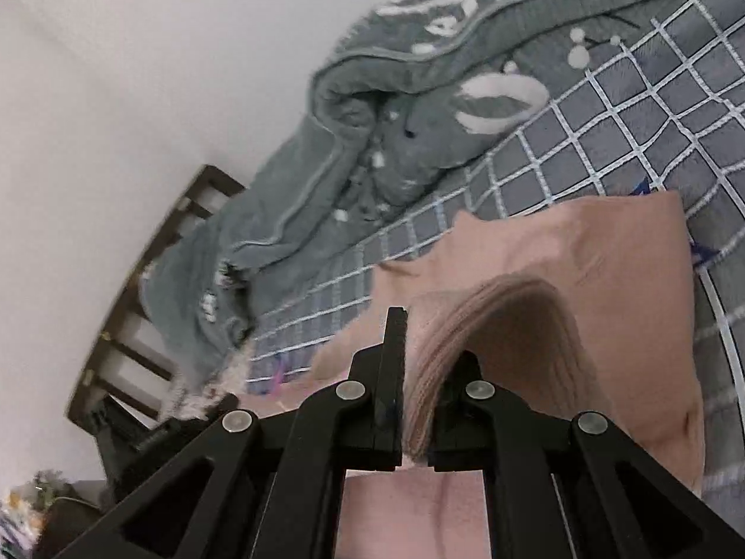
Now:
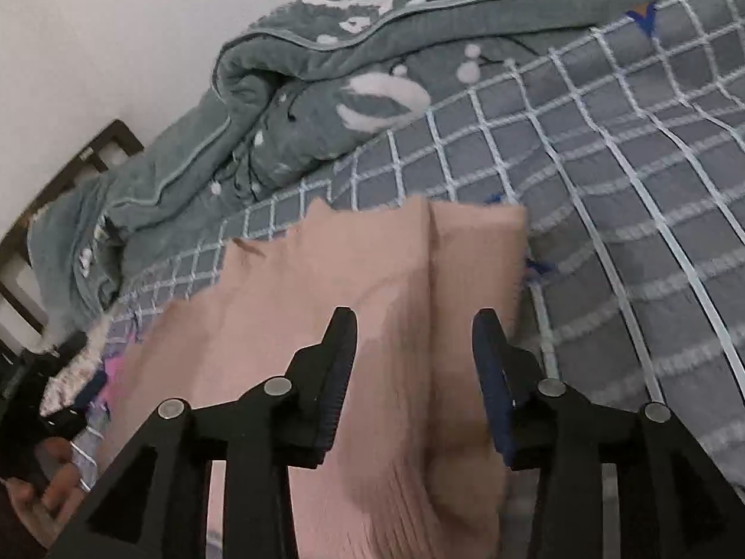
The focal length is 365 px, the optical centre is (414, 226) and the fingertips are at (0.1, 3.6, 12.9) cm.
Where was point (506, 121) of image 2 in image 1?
[630, 103]
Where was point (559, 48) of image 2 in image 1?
[662, 19]
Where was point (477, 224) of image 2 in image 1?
[635, 215]
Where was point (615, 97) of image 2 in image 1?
[724, 61]
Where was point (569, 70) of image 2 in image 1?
[676, 40]
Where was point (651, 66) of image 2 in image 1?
out of view
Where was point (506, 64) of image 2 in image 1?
[614, 43]
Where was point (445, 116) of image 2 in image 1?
[570, 106]
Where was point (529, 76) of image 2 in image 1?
[641, 53]
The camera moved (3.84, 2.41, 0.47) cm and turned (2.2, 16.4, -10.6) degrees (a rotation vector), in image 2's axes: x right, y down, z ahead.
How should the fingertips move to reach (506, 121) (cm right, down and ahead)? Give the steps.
In image 1: (630, 103)
Lens distortion: too large to triangulate
Estimated depth ~ 28.7 cm
Right of the camera ~ 7.6 cm
Down from the camera ~ -8.7 cm
From the fingertips = (right, down, depth) - fingertips = (7.6, -8.7, 28.7) - (0.1, 3.6, 12.9) = (7.5, -12.3, 15.8) cm
Would the fingertips close on that exact spot? no
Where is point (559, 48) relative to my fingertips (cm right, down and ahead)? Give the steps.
In image 1: (662, 19)
Lens distortion: too large to triangulate
Estimated depth ~ 26.8 cm
Right of the camera ~ 12.5 cm
Down from the camera ~ -15.3 cm
From the fingertips = (right, down, depth) - fingertips = (12.5, -15.3, 26.8) - (0.1, 3.6, 12.9) = (12.4, -18.9, 13.9) cm
Would the fingertips close on that exact spot? no
